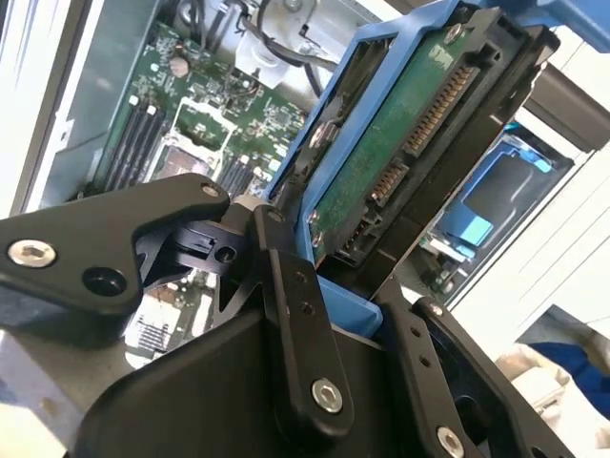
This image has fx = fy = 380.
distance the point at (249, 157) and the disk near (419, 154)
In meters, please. 0.388 m
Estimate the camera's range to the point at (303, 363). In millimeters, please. 70 mm
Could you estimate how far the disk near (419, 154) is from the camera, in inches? 4.2 in
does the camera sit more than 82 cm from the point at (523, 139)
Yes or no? no
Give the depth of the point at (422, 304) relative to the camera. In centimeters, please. 12.2 cm
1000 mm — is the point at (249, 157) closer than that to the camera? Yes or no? yes
